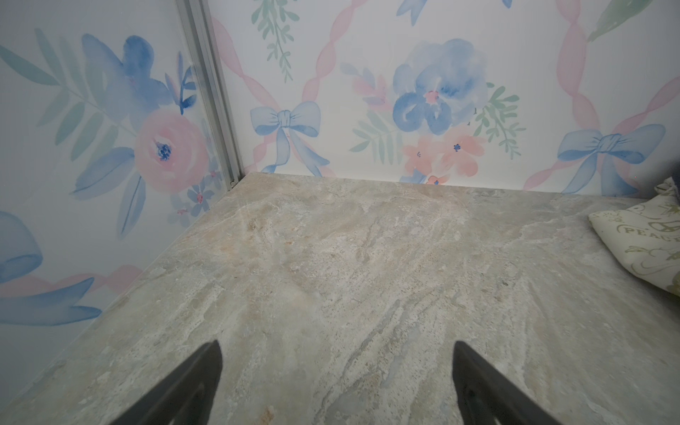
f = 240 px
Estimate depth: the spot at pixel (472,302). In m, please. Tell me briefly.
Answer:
0.246 m.
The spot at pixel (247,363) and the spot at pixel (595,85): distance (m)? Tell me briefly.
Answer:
Roughly 0.592 m.
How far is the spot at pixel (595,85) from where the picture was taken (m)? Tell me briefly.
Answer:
Depth: 0.369 m.
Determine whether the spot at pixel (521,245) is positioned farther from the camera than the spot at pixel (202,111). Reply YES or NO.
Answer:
NO.
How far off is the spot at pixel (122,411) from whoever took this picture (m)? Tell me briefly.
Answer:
0.177 m, roughly.
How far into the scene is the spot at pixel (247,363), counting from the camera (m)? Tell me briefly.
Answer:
About 0.203 m.
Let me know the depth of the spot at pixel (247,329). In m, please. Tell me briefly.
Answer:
The camera is 0.227 m from the spot at pixel (247,329).
